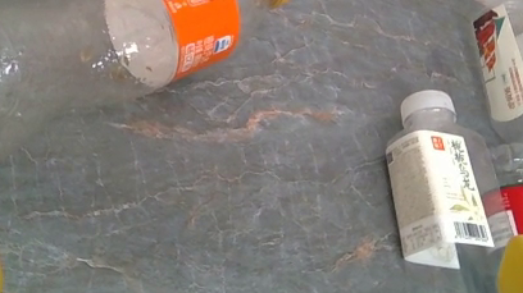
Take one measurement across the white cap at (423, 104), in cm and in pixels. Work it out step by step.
Actual size ≈ 3.6 cm
Opposite edges: (402, 109), (450, 99)
Size in pixels = sqrt((450 - 402)^2 + (109 - 99)^2) = 49 px
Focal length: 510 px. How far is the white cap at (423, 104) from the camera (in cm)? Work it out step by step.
Depth = focal length * actual size / size in pixels = 510 * 3.6 / 49 = 37.5 cm
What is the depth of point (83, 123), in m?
0.290
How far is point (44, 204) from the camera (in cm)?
25.7
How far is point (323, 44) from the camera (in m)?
0.425
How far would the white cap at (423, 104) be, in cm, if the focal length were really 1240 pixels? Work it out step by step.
Depth = focal length * actual size / size in pixels = 1240 * 3.6 / 49 = 91.1 cm
